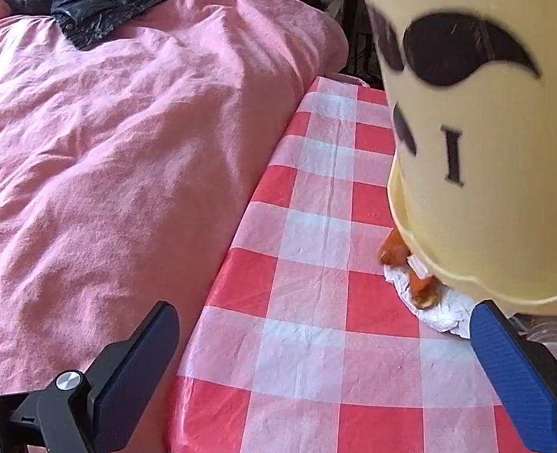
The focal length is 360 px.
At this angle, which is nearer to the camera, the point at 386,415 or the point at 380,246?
the point at 386,415

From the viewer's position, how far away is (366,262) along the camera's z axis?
300 mm

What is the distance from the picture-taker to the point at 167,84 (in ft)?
1.25

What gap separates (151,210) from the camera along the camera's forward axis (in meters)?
0.28

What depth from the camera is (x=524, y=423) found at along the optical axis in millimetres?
65

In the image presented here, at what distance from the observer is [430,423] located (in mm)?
206

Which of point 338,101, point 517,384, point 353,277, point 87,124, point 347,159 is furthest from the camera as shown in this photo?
point 338,101

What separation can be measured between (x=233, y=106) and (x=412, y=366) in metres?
0.31

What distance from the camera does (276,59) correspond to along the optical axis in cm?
49.4

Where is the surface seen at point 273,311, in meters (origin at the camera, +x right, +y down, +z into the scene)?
(-0.004, 0.063, 0.265)

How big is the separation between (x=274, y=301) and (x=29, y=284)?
18.4 centimetres

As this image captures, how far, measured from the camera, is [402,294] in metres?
0.27

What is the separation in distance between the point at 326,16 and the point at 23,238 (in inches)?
25.04

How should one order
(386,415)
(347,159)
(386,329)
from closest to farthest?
(386,415) → (386,329) → (347,159)

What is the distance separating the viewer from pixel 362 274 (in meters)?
0.29

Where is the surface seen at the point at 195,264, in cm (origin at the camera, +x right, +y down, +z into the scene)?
(-6.6, 3.0, 28.1)

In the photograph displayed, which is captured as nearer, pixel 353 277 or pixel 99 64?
pixel 353 277

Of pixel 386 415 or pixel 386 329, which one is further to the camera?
pixel 386 329

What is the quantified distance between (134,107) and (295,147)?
182 mm

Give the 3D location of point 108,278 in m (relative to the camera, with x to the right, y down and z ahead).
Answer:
(-0.120, 0.037, 0.233)

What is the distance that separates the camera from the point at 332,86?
495 mm

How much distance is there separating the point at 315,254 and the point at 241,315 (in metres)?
0.08

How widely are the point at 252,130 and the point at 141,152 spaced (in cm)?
13.2
